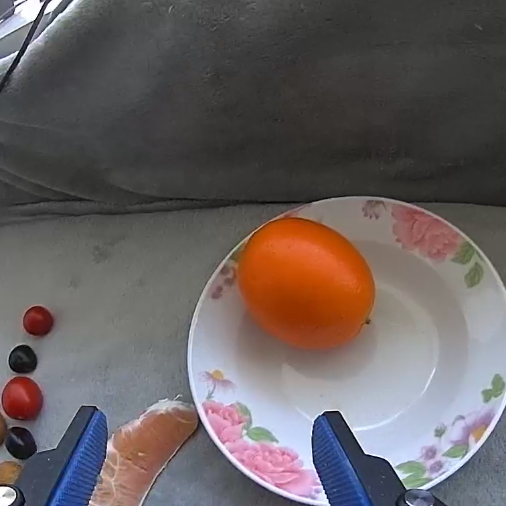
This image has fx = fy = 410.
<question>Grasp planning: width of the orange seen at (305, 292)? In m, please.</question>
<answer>0.074 m.</answer>
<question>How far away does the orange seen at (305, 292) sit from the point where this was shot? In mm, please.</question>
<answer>194 mm.</answer>
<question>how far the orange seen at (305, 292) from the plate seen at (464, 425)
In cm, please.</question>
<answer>10.3 cm.</answer>
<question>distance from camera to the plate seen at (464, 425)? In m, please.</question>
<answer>0.163 m.</answer>
